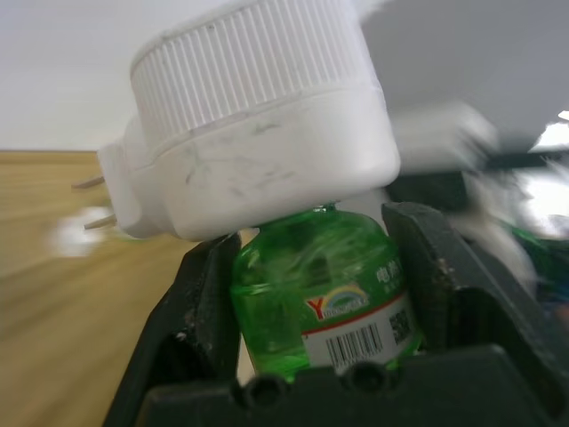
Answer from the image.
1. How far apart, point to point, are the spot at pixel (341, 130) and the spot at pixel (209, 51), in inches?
My estimate is 1.1 inches.
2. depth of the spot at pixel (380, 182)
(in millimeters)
Roughly 69 millimeters.
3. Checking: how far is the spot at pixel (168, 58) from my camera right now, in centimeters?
Depth: 6.4 centimeters.
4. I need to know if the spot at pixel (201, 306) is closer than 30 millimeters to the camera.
no
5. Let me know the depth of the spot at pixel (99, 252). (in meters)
Somewhere near 0.296 meters.
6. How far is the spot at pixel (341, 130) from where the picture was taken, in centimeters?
6.4 centimeters.
